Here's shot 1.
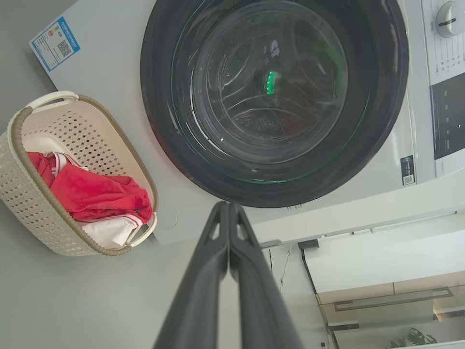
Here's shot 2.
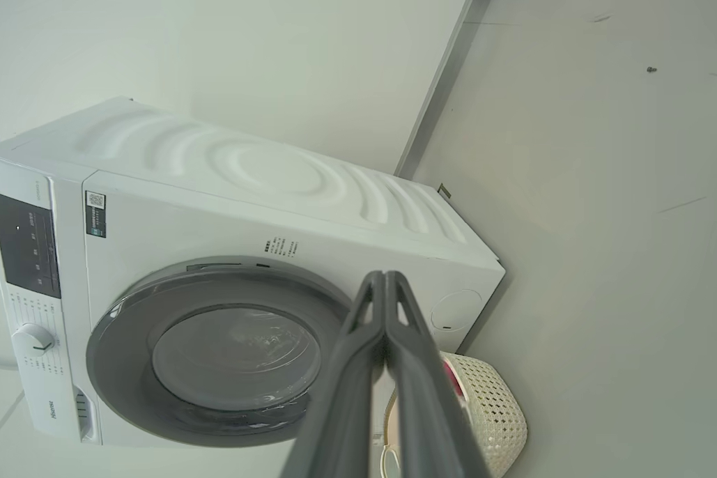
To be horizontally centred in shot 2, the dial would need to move right.
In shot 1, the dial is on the right.
